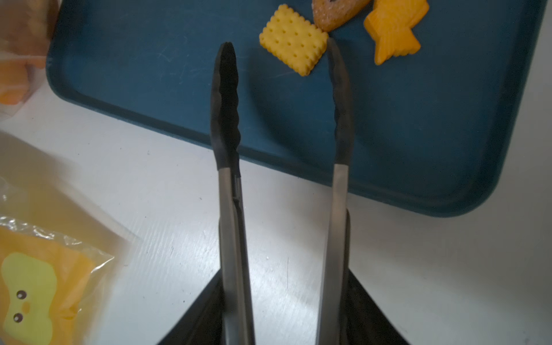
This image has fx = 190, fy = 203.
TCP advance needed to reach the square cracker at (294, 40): 10.8 centimeters
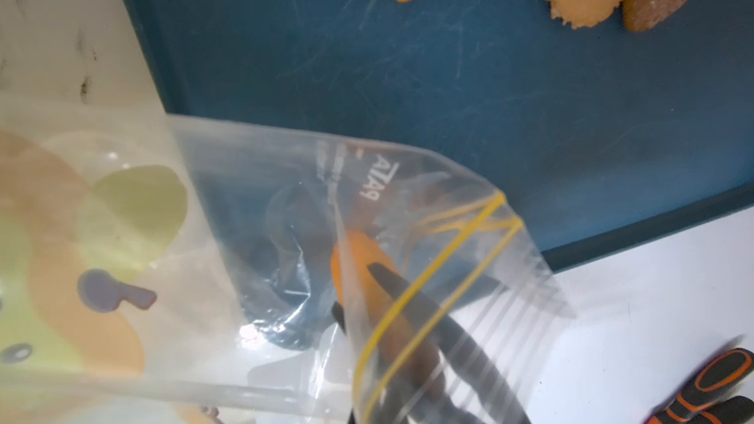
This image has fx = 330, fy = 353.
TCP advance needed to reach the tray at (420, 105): 10.0 centimeters
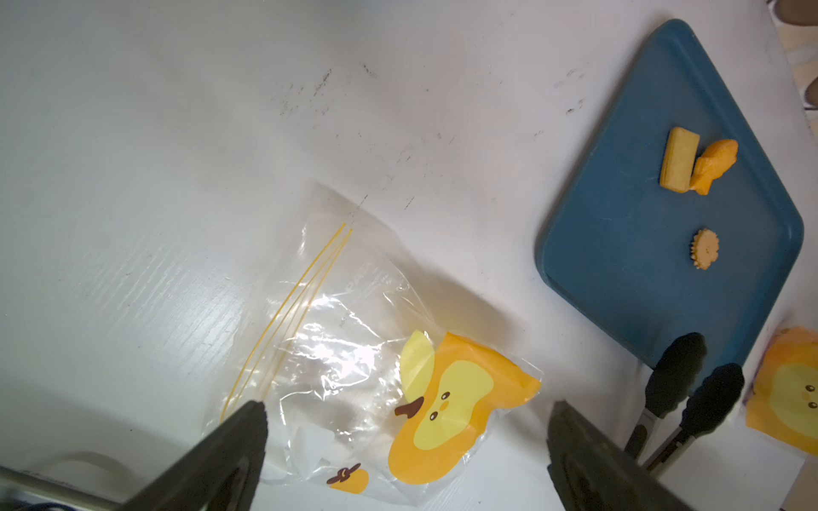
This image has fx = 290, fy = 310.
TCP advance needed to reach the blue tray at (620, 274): 19.1 centimeters
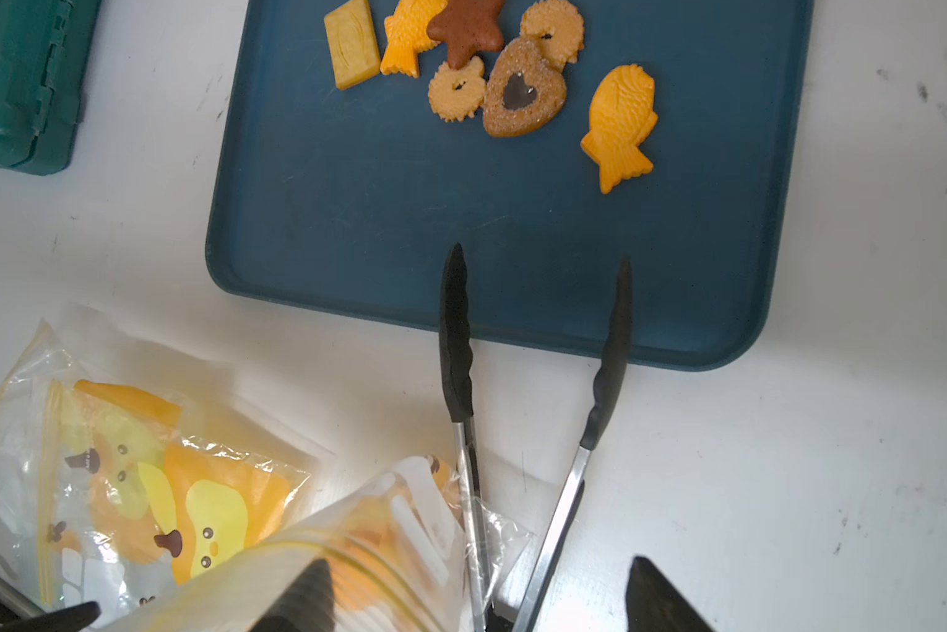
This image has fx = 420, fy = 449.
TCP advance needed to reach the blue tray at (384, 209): 23.2 centimeters
